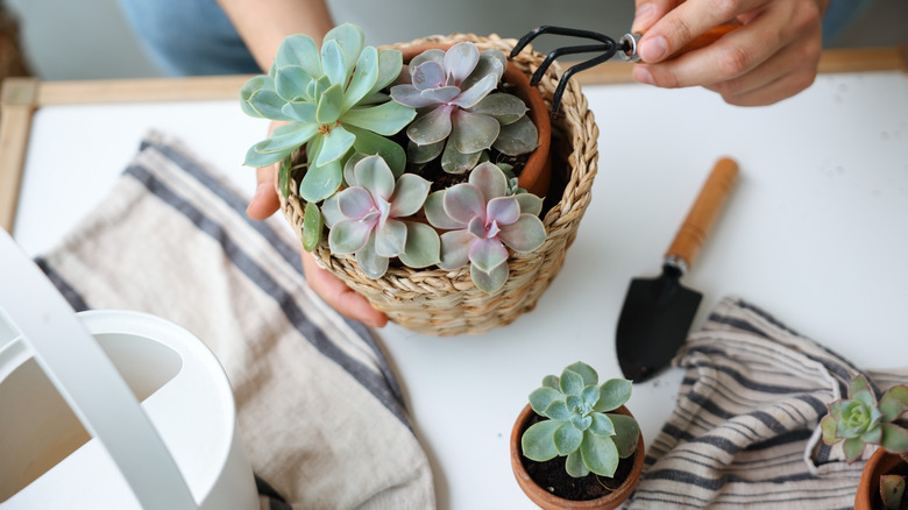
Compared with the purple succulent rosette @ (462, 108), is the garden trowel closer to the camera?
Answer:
no
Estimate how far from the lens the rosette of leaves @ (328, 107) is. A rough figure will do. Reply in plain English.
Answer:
63cm, roughly.
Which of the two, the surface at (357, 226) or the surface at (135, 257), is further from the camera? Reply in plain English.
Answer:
The surface at (135, 257) is farther.
